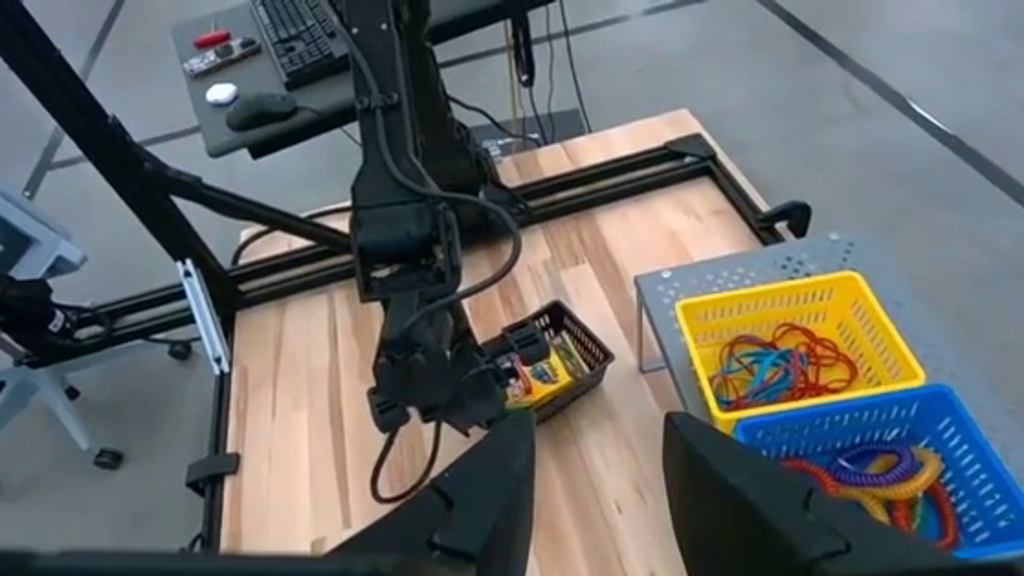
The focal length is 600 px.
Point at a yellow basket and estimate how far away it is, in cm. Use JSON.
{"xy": [826, 303], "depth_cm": 49.6}
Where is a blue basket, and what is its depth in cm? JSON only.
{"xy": [916, 415], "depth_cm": 41.7}
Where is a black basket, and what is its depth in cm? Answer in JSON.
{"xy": [556, 314], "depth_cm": 70.8}
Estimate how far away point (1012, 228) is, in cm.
192.3
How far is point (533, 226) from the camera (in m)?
0.89
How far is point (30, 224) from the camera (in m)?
1.55
